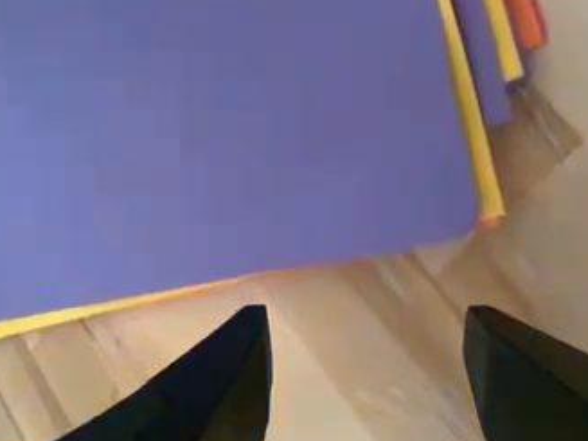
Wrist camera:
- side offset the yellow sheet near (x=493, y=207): right 2.6 centimeters
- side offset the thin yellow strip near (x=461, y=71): right 1.9 centimeters
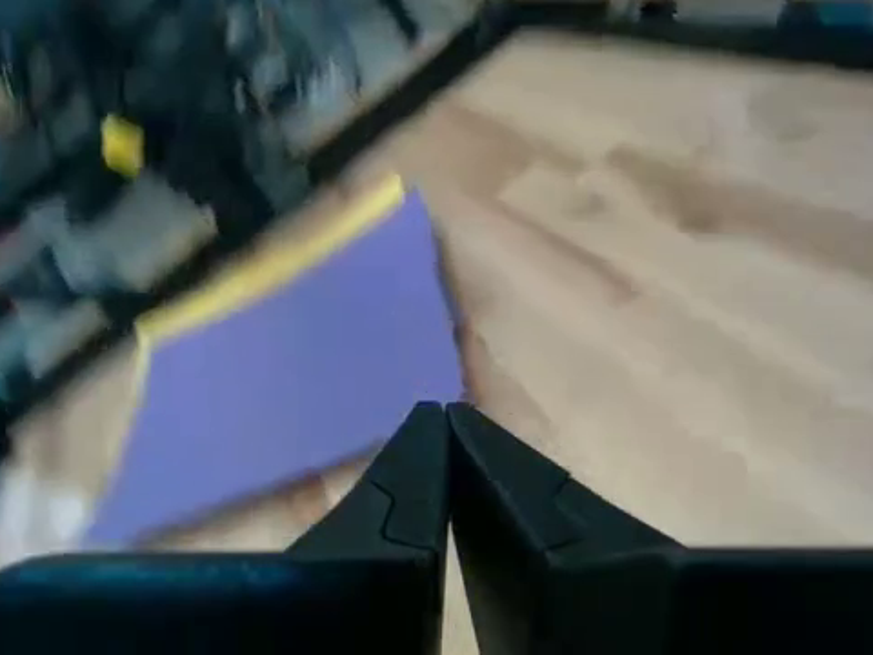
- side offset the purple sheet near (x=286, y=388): left 9.2 centimeters
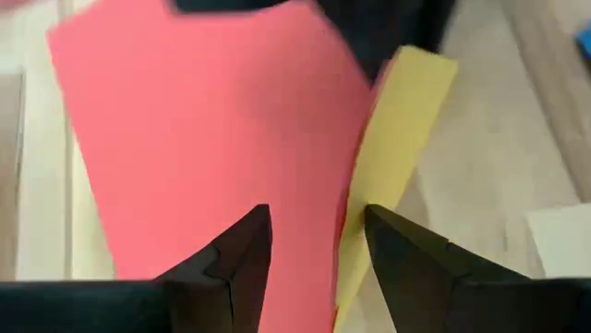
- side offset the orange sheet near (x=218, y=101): left 6.1 centimeters
